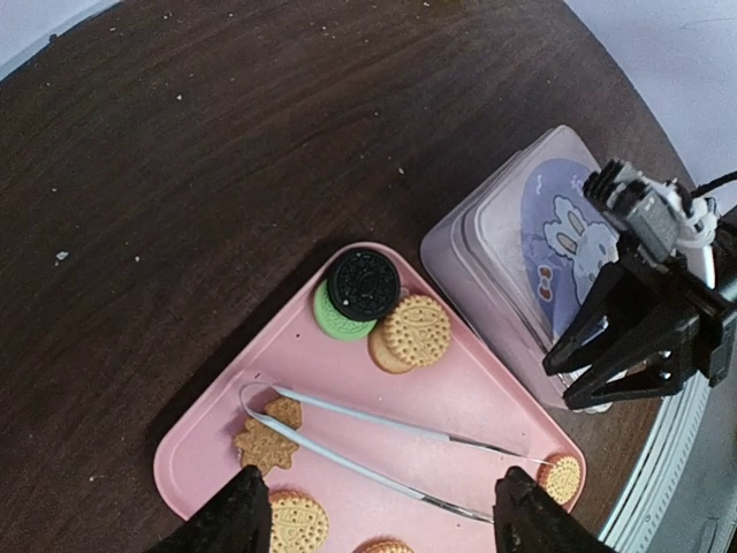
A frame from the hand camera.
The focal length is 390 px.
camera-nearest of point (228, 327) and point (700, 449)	Point (228, 327).
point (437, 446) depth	10 inches.
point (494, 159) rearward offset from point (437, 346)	3 inches.
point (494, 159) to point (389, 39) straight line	6 inches.
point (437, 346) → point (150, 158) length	9 inches.
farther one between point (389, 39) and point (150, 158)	Point (389, 39).
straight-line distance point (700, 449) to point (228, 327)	26 inches.
